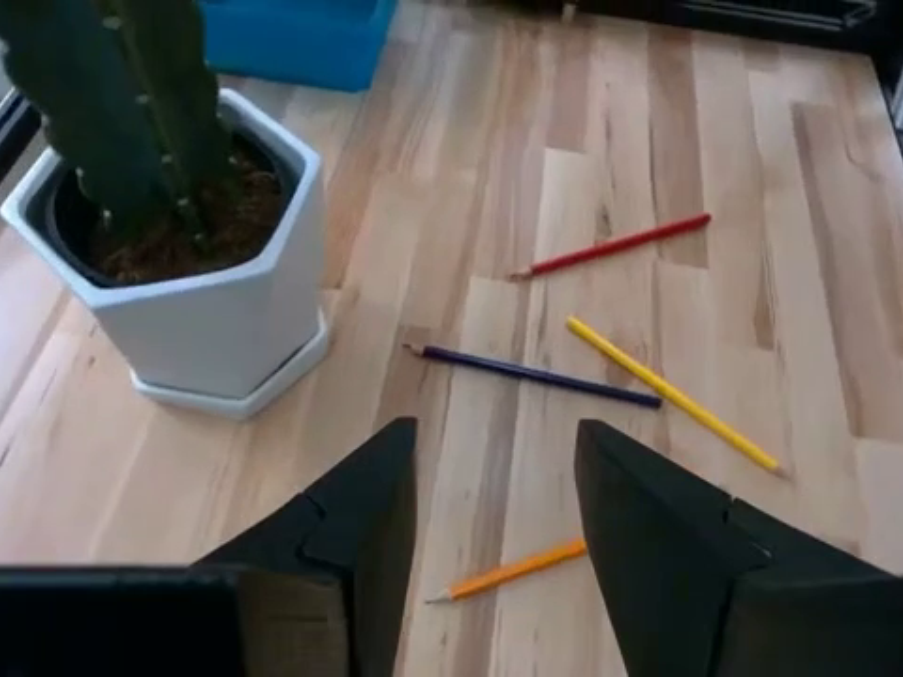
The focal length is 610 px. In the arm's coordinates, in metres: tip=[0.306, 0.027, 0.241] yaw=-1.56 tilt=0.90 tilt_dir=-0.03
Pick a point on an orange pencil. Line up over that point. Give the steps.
Orange pencil: pixel (550, 557)
Spot straight below the gripper: (446, 628)
Error right in the image ≈ 0.059 m
Error up in the image ≈ 0.037 m
Image right, in the arm's axes = (cos(yaw), sin(yaw)) = (cos(-1.56), sin(-1.56)) = (0.011, -1.000)
Image up, in the arm's axes = (-sin(yaw), cos(yaw)) = (1.000, 0.011)
Move = error right × image right + error up × image up = 0.059 × (0.011, -1.000) + 0.037 × (1.000, 0.011) = (0.038, -0.059) m
Goal = tip + move = (0.306, 0.027) + (0.038, -0.059) = (0.344, -0.032) m
Distance to move = √(0.038² + (-0.059)²) = 0.070 m
Already lined up (within 0.02 m)? 0.070 ≥ 0.02, so no
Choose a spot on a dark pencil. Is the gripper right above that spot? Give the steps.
Dark pencil: pixel (437, 354)
Spot straight below the gripper: (446, 628)
Error right in the image ≈ -0.008 m
Error up in the image ≈ 0.167 m
Image right, in the arm's axes = (cos(yaw), sin(yaw)) = (cos(-1.56), sin(-1.56)) = (0.011, -1.000)
Image up, in the arm's axes = (-sin(yaw), cos(yaw)) = (1.000, 0.011)
Move = error right × image right + error up × image up = -0.008 × (0.011, -1.000) + 0.167 × (1.000, 0.011) = (0.167, 0.010) m
Goal = tip + move = (0.306, 0.027) + (0.167, 0.010) = (0.473, 0.037) m
Distance to move = √(0.167² + 0.010²) = 0.167 m
Lined up (within 0.02 m)? 0.167 ≥ 0.02, so no
